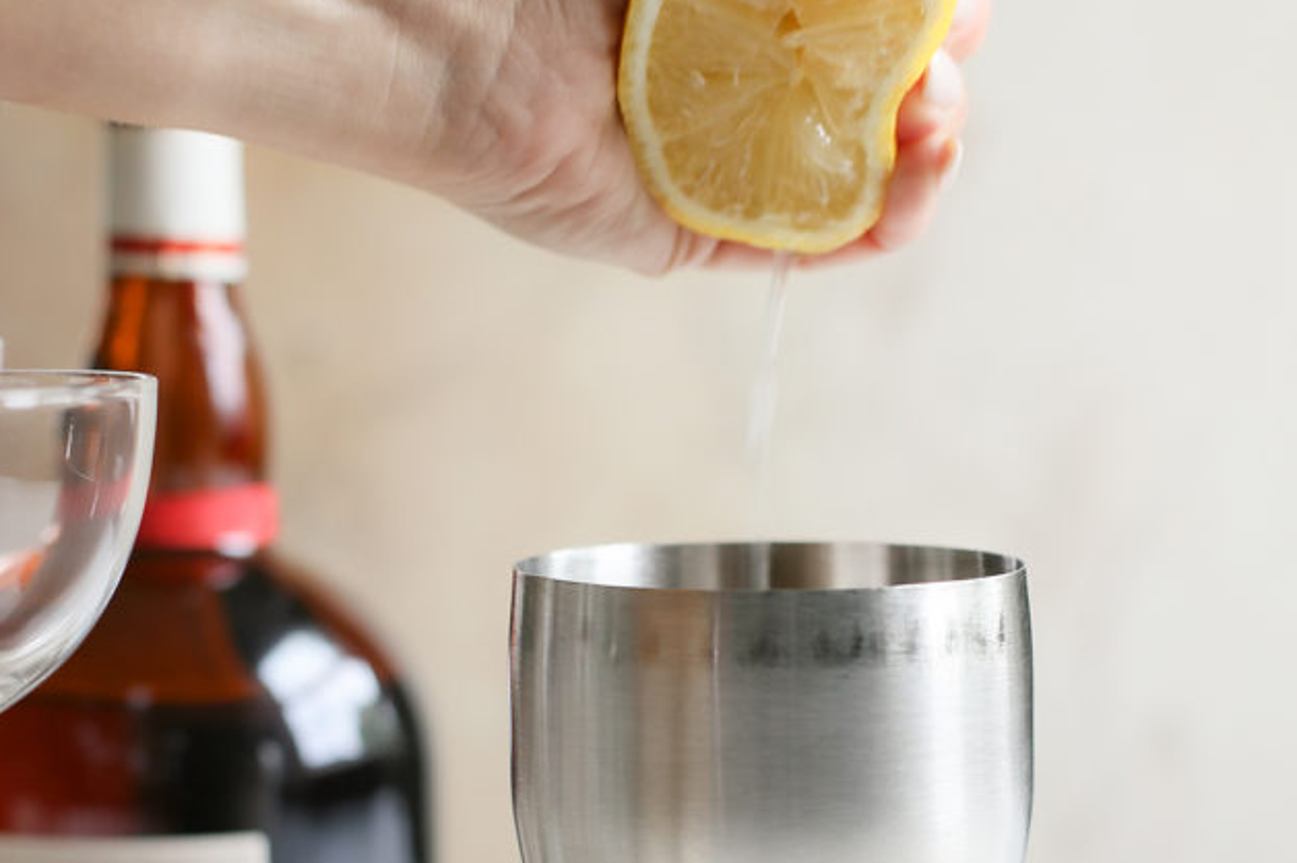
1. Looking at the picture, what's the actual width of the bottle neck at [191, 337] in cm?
3.5cm.
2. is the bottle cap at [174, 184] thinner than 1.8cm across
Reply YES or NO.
NO.
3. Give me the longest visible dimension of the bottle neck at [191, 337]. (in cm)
9.4cm.
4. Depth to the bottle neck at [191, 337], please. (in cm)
72.1cm.
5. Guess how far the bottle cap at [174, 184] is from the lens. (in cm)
71.4cm.
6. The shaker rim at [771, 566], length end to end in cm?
9.1cm.
